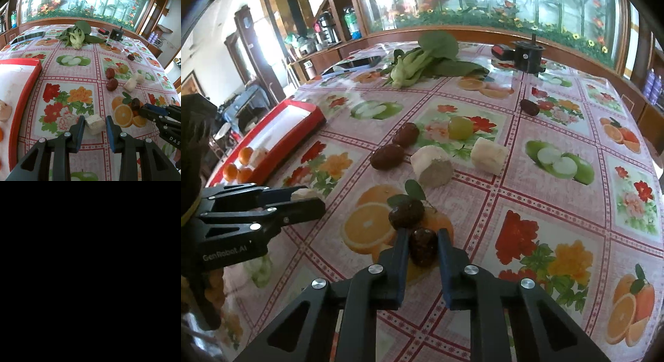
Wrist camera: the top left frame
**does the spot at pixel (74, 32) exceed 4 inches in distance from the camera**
yes

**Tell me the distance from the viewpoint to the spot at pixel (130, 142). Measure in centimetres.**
6 centimetres

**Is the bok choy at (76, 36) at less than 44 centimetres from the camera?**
yes

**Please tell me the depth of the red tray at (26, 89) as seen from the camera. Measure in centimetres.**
10 centimetres

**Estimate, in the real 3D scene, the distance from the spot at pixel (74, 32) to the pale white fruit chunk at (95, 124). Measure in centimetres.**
28 centimetres

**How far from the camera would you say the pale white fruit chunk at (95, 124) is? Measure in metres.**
0.10 metres

